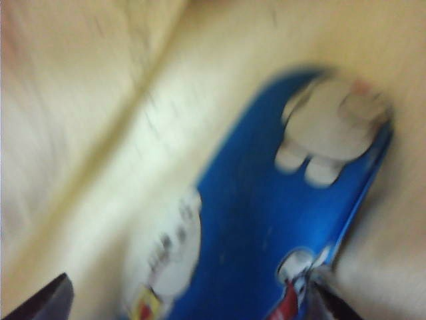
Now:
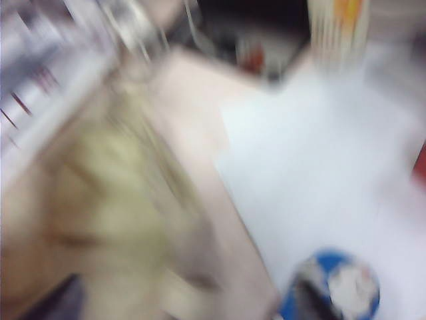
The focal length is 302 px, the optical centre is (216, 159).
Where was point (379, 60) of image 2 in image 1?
out of view
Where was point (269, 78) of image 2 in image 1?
out of view
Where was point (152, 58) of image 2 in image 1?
out of view
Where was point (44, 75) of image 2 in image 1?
out of view
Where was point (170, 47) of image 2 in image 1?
out of view
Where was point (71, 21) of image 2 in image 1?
out of view
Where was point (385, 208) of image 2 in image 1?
out of view
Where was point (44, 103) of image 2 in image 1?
out of view
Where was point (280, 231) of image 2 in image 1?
out of view
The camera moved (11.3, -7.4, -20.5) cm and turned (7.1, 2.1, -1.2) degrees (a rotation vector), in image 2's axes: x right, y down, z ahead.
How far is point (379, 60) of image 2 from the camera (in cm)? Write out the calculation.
Match in image 1: out of view, so can't triangulate
Estimated depth ≈ 37.9 cm
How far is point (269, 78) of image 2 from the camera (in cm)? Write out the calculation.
Match in image 1: out of view, so can't triangulate
Estimated depth ≈ 42.8 cm
